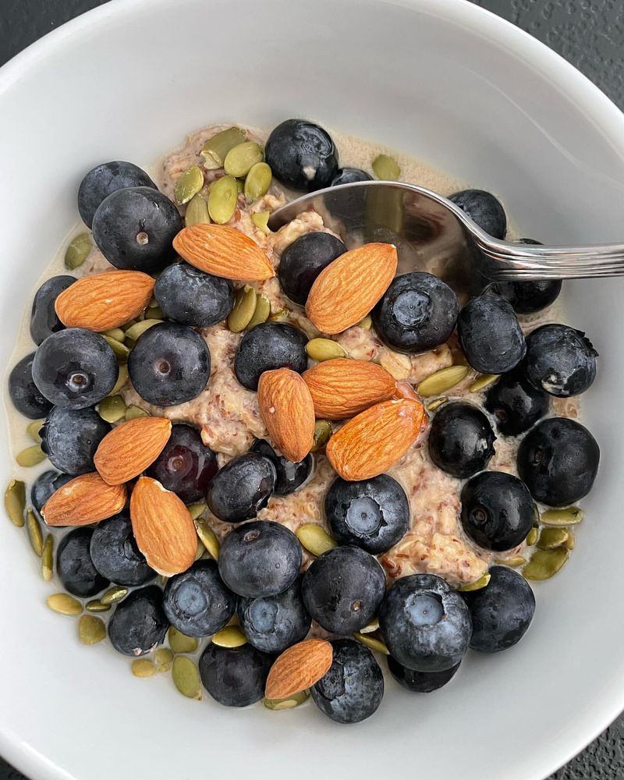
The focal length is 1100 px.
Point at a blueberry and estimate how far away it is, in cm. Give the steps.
Position in the image: (425, 623)
Edges: (403, 577), (446, 668)
Span in pixels = √((446 - 403)² + (668 - 577)²) = 101 px
True span ≈ 2.1 cm
Depth = focal length × true span / span in pixels = 1100 × 2.1 / 101 = 22.9 cm
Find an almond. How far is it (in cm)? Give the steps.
Position in the image: (162, 527)
Edges: (141, 476), (180, 572)
Span in pixels = √((180 - 141)² + (572 - 476)²) = 104 px
True span ≈ 2.2 cm
Depth = focal length × true span / span in pixels = 1100 × 2.2 / 104 = 23.3 cm
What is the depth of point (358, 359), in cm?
24.6
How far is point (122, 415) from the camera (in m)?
0.247
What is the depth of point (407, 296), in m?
0.240
